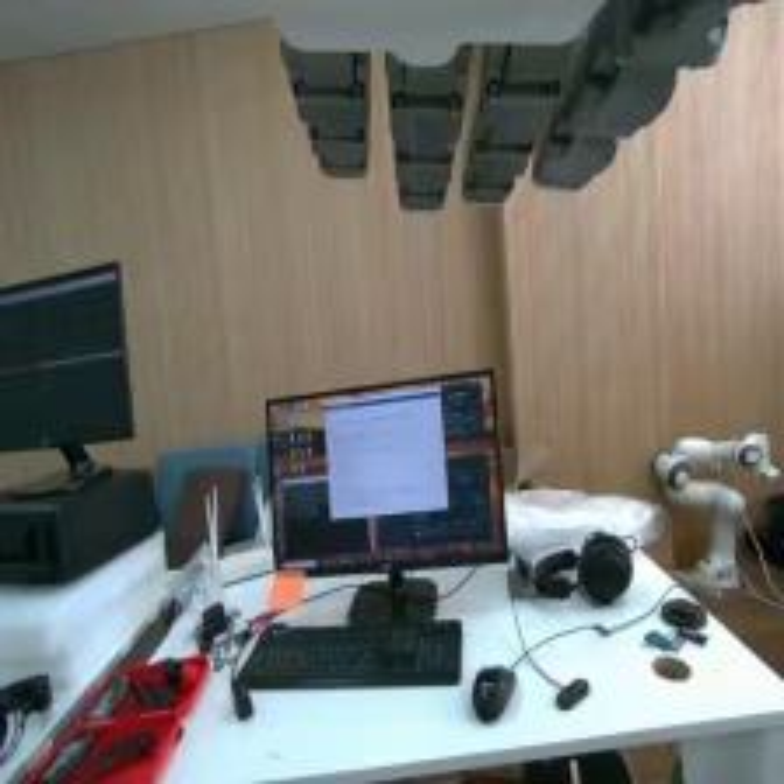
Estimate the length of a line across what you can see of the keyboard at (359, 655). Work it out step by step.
True span ≈ 42.1 cm
Edge pixels: (249, 659), (459, 652)
Span in pixels = √((459 − 249)² + (659 − 652)²) = 210 px
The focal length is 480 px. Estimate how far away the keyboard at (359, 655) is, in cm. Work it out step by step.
Distance = focal length × true span / span in pixels = 480 × 42.1 / 210 = 96.2 cm
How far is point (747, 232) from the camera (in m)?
2.545
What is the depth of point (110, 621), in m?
1.101
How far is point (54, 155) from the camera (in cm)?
272.1
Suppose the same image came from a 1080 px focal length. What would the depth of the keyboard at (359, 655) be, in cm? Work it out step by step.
Distance = focal length × true span / span in pixels = 1080 × 42.1 / 210 = 216.5 cm
